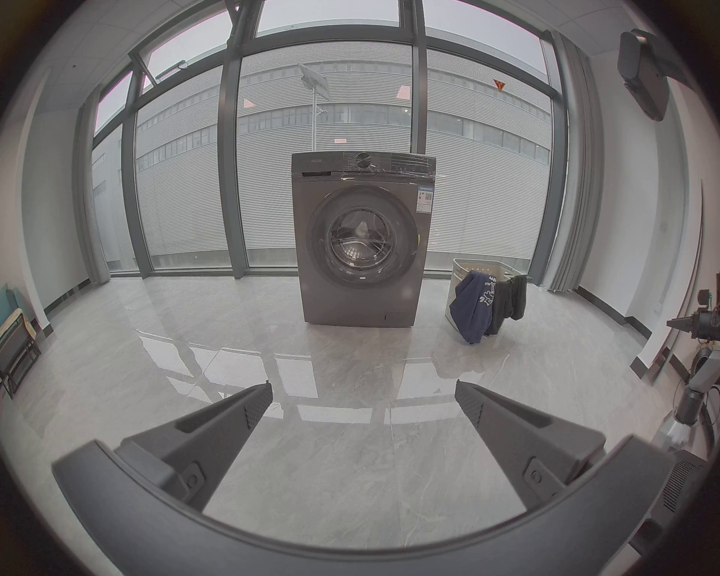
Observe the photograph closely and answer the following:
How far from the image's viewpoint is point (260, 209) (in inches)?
58.06

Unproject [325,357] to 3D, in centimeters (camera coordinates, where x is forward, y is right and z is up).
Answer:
(83.8, -15.2, -31.4)

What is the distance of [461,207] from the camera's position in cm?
148.5

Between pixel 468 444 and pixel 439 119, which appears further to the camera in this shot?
pixel 439 119

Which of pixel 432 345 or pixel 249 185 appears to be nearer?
pixel 432 345

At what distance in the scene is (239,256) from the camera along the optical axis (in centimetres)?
155.9

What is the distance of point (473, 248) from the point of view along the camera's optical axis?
5.407ft

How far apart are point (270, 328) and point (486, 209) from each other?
75.66 inches

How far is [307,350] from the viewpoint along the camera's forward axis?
0.869 metres

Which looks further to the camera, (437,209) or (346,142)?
(437,209)

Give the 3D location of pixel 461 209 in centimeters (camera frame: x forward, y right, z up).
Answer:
(149.0, 86.7, 67.5)

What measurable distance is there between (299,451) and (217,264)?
1853 mm

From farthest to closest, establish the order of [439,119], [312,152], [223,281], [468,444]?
1. [223,281]
2. [439,119]
3. [312,152]
4. [468,444]

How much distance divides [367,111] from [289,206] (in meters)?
0.958

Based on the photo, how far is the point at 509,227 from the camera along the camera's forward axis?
1544mm

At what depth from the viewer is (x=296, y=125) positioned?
1.181m

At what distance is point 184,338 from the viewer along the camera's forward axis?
2.772ft

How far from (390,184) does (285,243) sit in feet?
3.858

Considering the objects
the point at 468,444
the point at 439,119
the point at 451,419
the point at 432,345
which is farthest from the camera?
the point at 439,119

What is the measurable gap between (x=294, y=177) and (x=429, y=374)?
0.988 metres

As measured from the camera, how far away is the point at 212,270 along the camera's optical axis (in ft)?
5.352

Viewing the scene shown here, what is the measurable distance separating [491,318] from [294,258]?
60.41 inches

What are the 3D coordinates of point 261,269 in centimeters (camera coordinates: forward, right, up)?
(166.6, -89.2, 16.7)
